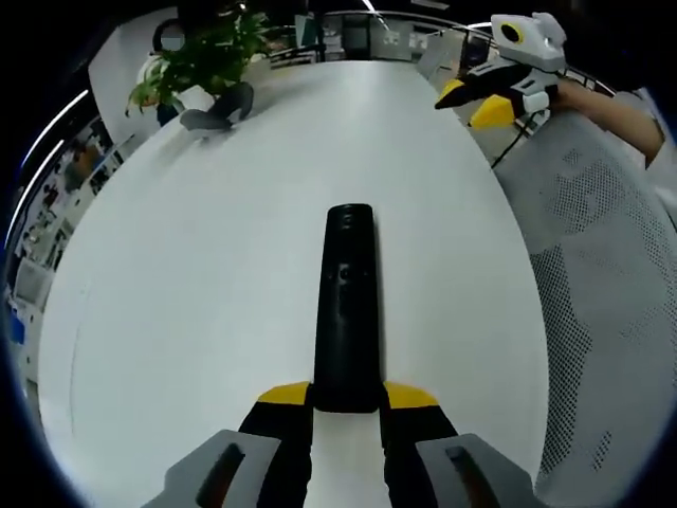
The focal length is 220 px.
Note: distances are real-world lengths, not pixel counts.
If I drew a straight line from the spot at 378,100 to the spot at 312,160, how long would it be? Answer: around 0.28 meters
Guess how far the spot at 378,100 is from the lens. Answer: around 0.37 meters
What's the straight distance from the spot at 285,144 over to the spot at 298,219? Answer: around 0.16 meters
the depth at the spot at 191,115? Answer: around 0.25 meters
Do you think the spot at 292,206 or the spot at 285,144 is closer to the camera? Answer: the spot at 292,206
